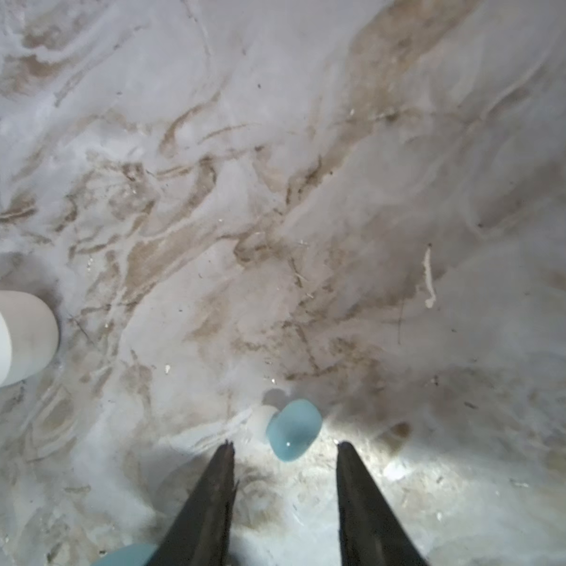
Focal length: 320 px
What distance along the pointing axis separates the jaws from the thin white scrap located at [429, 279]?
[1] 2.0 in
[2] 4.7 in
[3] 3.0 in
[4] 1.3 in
4
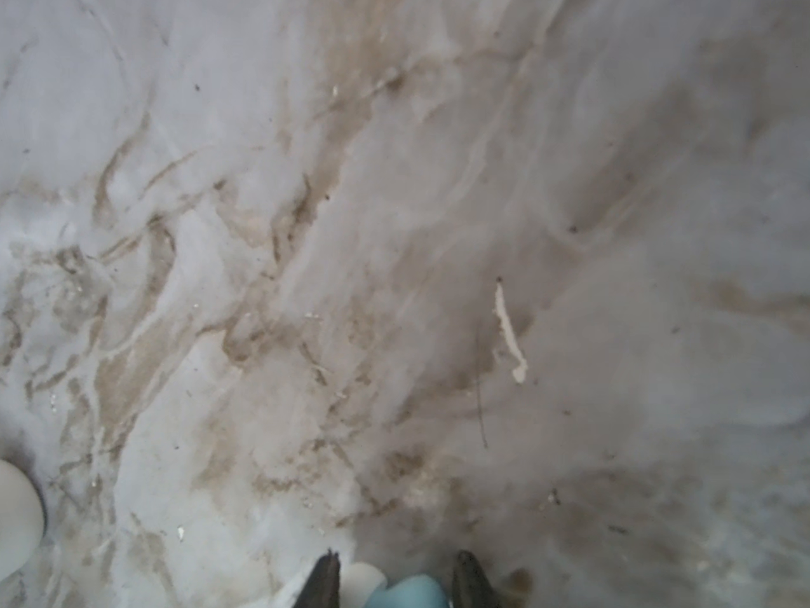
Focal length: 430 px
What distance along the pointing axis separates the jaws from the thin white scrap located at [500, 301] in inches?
0.6 in
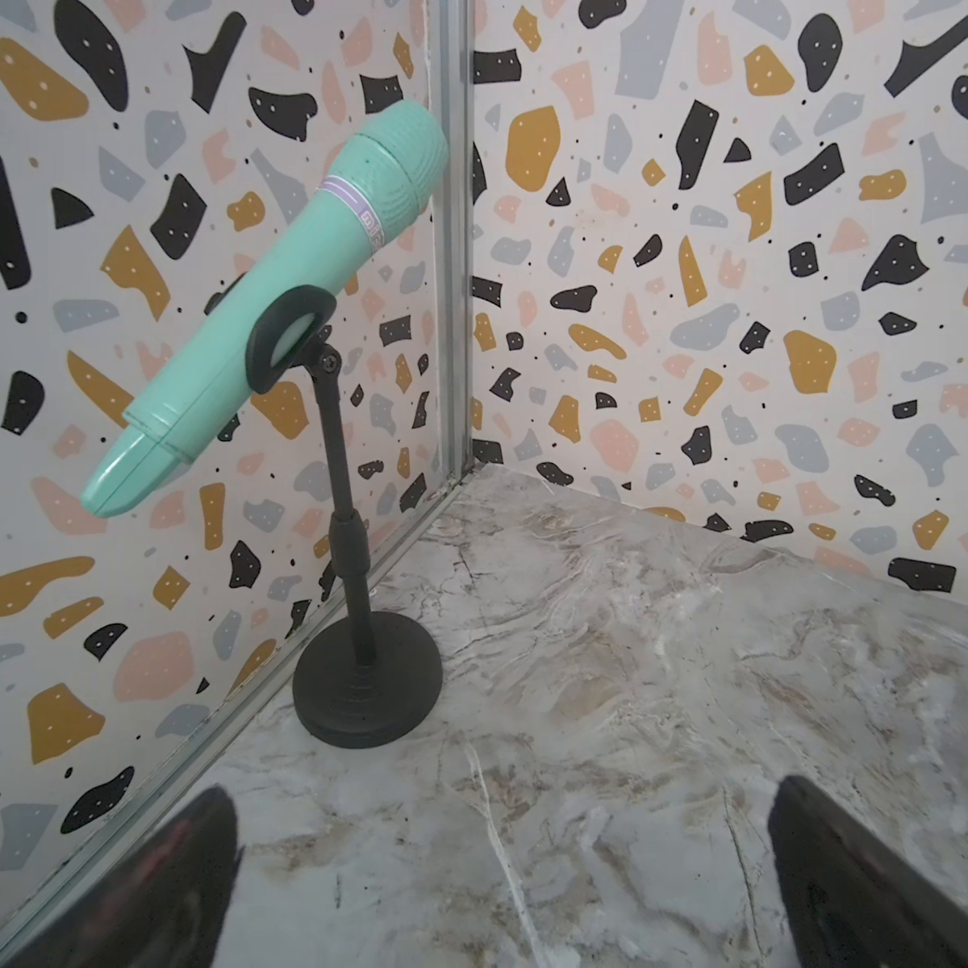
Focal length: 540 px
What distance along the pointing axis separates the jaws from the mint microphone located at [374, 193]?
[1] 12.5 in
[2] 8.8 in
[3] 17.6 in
2
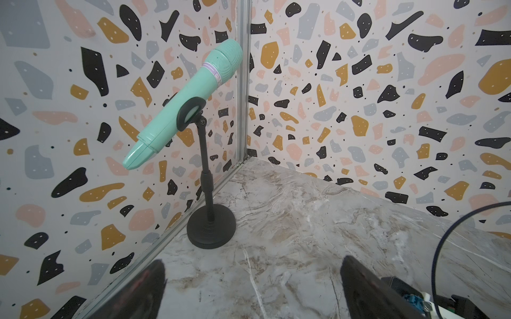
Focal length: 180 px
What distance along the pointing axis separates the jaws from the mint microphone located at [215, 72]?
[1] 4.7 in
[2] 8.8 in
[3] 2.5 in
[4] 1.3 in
2
